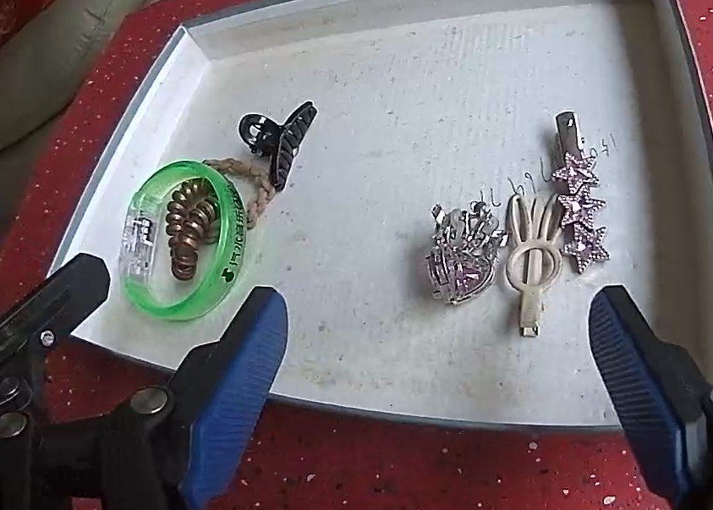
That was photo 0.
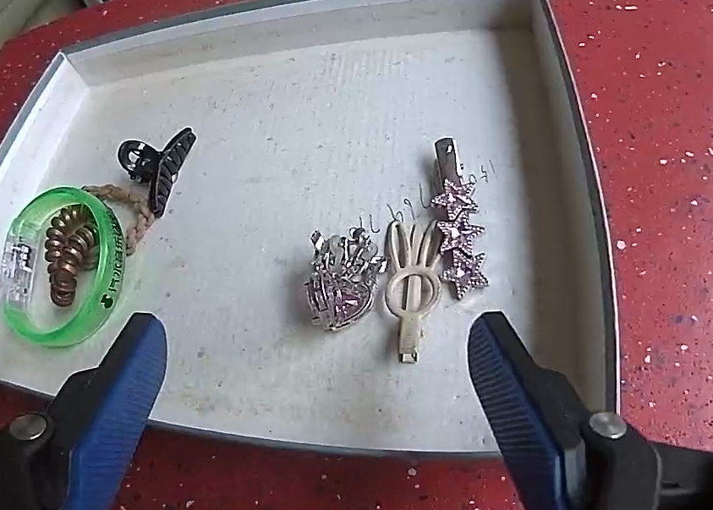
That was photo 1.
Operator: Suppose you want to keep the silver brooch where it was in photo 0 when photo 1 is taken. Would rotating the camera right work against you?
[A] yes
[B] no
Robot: [A]
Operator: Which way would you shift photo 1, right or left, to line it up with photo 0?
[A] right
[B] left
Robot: [A]
